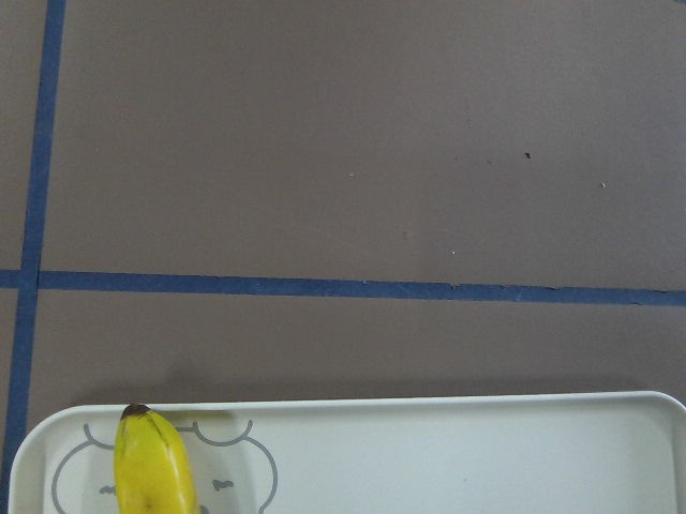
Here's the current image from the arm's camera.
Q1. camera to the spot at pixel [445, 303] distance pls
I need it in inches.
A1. 11.6 in

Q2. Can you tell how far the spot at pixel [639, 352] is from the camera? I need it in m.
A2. 0.309 m

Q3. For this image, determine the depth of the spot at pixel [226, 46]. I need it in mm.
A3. 293 mm

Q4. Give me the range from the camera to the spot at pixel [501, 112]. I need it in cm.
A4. 31.3 cm

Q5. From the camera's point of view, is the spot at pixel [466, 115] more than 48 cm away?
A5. No

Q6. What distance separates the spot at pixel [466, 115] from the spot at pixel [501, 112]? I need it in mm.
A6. 23 mm

